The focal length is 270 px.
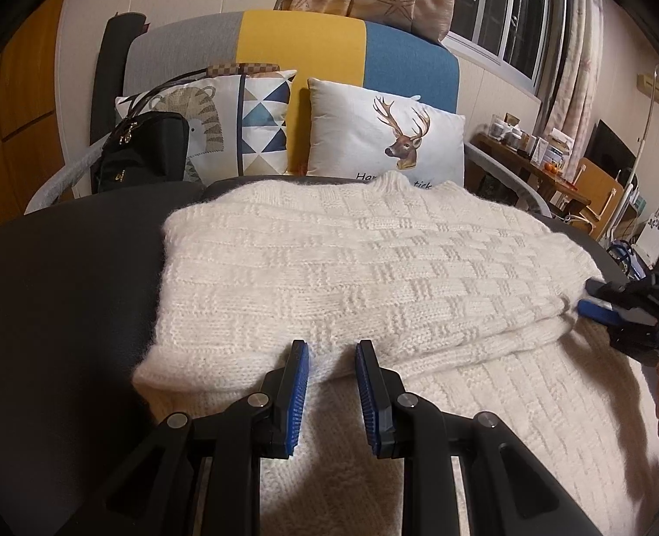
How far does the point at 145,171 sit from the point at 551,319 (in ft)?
2.291

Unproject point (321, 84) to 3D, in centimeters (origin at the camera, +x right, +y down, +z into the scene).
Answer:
(-2.1, -49.8, 60.7)

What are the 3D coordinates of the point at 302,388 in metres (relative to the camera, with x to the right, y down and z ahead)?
(-0.010, 0.045, 0.092)

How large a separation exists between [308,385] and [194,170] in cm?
65.0

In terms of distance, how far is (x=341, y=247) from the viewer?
0.547 feet

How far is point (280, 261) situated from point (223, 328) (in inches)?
2.01

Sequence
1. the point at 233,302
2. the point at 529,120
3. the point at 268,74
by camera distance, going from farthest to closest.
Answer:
the point at 529,120, the point at 268,74, the point at 233,302

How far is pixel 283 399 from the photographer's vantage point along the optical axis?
3.08 inches

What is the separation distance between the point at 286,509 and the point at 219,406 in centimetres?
5.0

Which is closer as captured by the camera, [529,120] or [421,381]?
[421,381]

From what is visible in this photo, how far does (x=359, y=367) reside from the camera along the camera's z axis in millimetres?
103

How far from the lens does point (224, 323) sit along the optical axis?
0.111 metres

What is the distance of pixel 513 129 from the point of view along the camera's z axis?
0.957m

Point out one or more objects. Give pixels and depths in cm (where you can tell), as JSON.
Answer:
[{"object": "triangle-print cushion", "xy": [246, 121], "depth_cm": 55.7}, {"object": "cluttered desk", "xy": [534, 156], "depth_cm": 90.7}, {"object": "deer cushion", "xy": [386, 134], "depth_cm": 64.4}, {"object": "black bag", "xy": [146, 151], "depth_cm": 44.5}, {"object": "black tabletop", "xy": [63, 287]}, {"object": "cream knitted sweater", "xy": [355, 269], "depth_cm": 15.2}]

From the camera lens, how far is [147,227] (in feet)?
0.657

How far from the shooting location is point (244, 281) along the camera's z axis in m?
0.131

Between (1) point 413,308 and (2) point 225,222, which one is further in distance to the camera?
(2) point 225,222

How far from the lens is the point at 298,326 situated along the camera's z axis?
11.9 cm
